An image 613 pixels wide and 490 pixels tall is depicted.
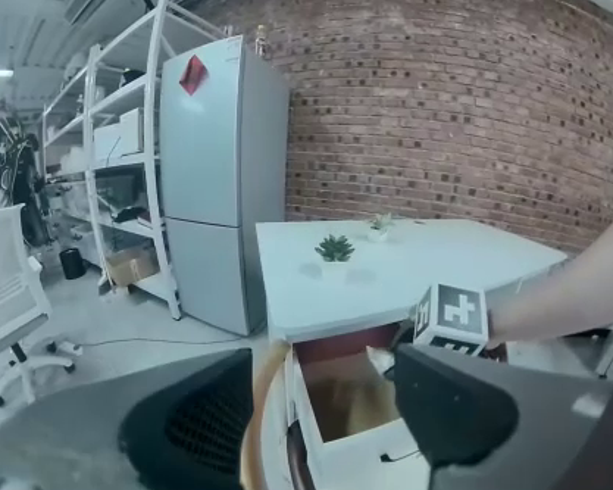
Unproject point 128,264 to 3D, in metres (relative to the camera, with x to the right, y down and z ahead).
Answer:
(-1.223, 0.142, 1.312)

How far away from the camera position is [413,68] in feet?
3.170

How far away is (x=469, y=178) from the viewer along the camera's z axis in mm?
1062

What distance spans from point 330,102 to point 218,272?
46.41 inches

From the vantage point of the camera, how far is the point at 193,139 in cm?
91.2

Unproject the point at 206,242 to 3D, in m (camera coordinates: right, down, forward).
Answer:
(-0.502, -0.012, 1.070)

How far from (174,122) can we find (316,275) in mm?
1047

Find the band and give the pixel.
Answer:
(256,474)

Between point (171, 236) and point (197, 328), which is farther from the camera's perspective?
point (197, 328)

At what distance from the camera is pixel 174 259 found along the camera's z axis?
1.211 metres

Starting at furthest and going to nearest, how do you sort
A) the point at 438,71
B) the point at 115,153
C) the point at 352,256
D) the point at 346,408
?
the point at 115,153 > the point at 438,71 > the point at 352,256 > the point at 346,408

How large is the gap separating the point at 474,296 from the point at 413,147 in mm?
1195

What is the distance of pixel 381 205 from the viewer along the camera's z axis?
130.0cm

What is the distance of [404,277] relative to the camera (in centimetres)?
46.2

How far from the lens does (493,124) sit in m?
0.911

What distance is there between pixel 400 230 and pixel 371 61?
103.6cm

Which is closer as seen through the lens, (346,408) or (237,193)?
(346,408)

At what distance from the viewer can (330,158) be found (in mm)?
1313
